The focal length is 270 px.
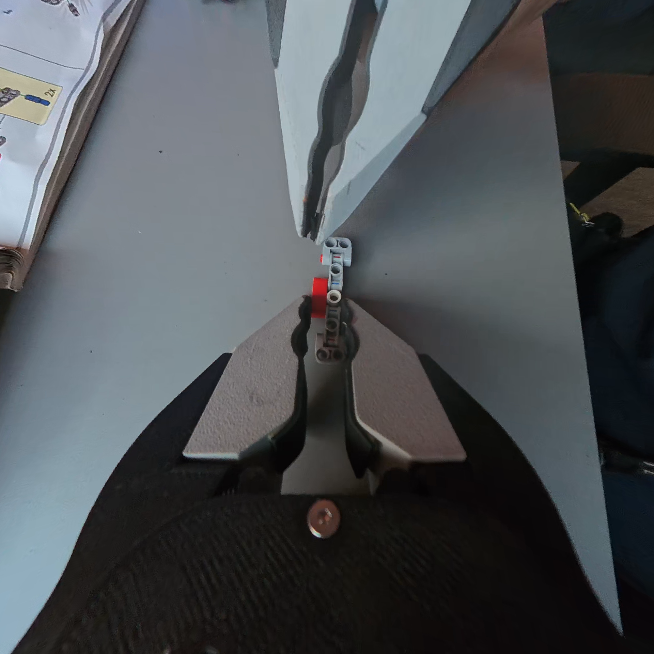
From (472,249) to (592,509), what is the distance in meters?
0.155

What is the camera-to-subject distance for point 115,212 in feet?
0.508

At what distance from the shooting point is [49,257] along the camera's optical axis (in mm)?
145

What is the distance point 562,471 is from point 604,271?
0.183 metres

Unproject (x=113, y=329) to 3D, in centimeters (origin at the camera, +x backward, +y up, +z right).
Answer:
(-14.0, -0.1, -10.9)

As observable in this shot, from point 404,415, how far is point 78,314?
164 millimetres

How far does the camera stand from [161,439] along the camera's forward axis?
6.7cm

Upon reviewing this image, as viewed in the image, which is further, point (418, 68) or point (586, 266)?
point (586, 266)

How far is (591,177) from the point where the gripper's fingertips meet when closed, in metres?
0.411

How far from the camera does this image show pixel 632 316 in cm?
19.4

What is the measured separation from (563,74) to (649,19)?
0.722 meters

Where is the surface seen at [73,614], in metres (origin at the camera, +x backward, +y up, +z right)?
(-0.042, -0.044, -0.039)

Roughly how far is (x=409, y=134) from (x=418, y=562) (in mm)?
127

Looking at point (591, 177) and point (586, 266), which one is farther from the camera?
point (591, 177)

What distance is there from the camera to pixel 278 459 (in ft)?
0.233

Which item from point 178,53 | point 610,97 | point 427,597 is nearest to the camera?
point 427,597

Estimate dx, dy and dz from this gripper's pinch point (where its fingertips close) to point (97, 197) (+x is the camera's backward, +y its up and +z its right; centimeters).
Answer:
(-0.4, 5.8, -13.0)

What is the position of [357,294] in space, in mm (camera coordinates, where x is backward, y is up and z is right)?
(-160, 19, 18)

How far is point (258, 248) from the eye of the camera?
6.28 inches

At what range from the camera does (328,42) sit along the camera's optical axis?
0.322 feet

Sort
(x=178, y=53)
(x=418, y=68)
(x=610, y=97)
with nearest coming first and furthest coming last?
(x=418, y=68) < (x=178, y=53) < (x=610, y=97)

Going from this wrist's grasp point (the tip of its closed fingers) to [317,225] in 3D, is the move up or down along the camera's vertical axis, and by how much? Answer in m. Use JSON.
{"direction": "up", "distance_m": 0.033}

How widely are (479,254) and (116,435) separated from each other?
0.223 m

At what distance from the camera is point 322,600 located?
1.61 inches

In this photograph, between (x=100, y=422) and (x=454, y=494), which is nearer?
(x=454, y=494)

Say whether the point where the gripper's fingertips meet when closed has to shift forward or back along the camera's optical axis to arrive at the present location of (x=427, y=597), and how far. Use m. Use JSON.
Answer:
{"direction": "back", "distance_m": 0.111}

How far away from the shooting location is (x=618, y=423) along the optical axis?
18.7 centimetres
